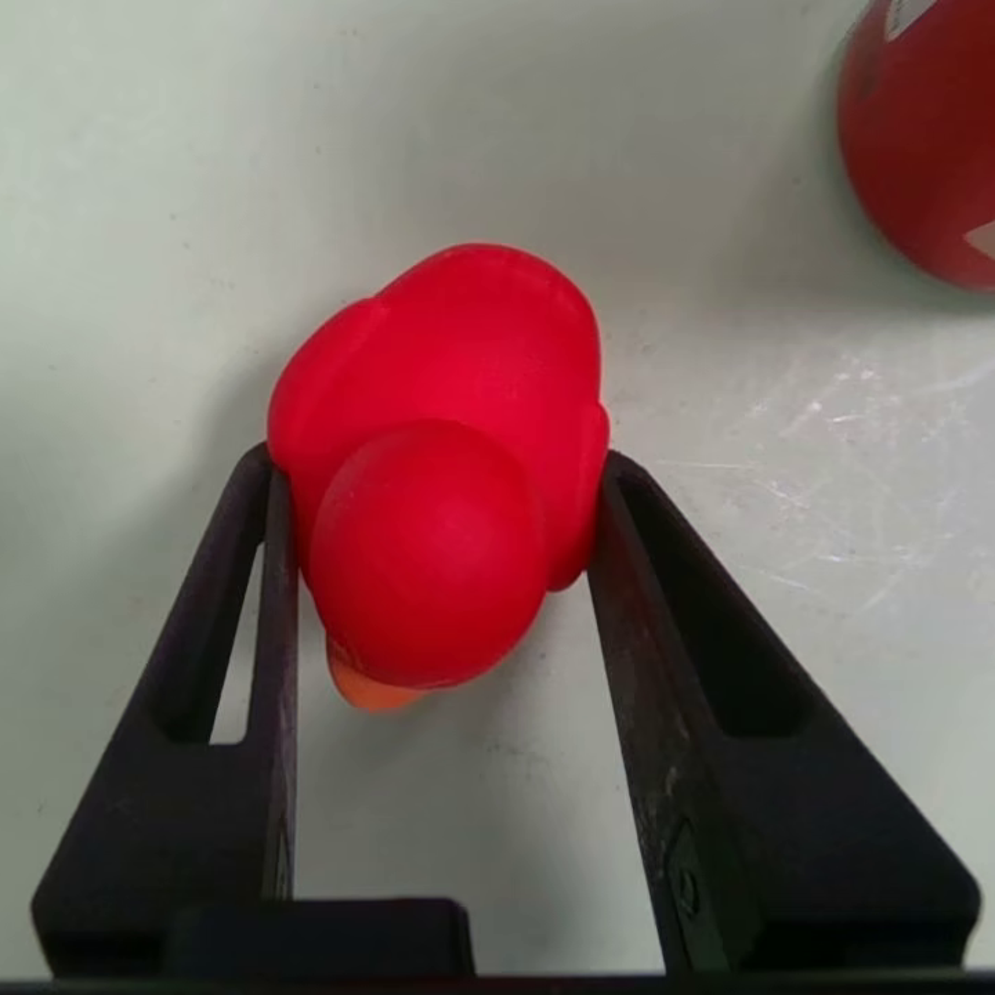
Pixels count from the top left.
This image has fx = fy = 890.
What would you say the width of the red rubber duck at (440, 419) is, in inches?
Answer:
Roughly 1.8 in.
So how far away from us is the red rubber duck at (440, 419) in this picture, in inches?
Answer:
It's roughly 4.6 in from the lens.
